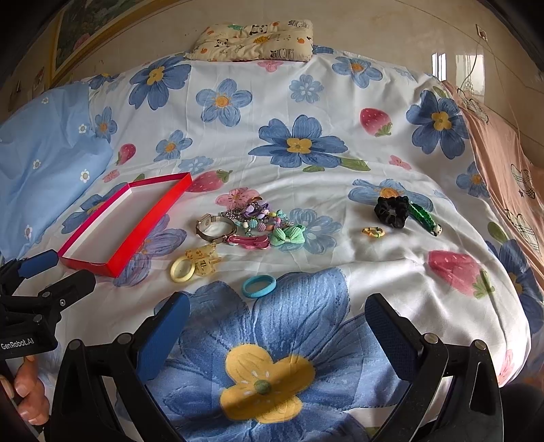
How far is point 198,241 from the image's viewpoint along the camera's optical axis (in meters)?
0.29

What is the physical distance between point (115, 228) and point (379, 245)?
0.47 metres

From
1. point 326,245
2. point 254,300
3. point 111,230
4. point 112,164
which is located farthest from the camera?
point 112,164

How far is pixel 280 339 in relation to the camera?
0.548 feet

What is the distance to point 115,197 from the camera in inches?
16.12

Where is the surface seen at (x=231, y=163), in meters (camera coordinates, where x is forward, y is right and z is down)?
(0.542, -0.122, -0.191)

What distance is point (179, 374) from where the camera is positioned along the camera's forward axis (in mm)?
128

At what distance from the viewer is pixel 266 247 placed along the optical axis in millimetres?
285

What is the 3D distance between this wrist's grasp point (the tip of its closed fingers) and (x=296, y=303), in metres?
0.07

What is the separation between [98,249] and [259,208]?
31.9 cm

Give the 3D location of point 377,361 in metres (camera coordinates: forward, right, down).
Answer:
(0.134, 0.085, 0.107)

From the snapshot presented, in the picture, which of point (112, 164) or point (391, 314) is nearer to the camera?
point (391, 314)

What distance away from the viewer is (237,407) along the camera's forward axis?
0.392ft

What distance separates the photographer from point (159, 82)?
0.51m

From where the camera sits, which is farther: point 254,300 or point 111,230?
point 111,230

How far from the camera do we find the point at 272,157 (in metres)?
0.56

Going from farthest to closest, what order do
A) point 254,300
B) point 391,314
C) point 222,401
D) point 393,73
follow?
point 393,73, point 254,300, point 222,401, point 391,314

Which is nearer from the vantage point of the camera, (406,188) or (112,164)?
(406,188)

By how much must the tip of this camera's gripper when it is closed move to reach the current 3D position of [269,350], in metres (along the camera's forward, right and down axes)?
(0.030, -0.007, 0.064)

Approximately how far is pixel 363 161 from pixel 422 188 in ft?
0.59

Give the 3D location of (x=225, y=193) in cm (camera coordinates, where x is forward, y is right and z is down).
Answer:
(42.5, -10.6, -8.3)

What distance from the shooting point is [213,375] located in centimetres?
13.6

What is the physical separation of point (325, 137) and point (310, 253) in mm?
488

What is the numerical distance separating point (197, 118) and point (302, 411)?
759mm

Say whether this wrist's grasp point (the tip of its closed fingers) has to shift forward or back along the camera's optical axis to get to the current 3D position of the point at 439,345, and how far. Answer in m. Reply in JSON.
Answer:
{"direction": "back", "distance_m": 0.075}

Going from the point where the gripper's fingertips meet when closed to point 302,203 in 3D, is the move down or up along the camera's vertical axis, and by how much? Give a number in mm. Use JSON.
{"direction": "up", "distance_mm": 90}

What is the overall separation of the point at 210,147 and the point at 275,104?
254 millimetres
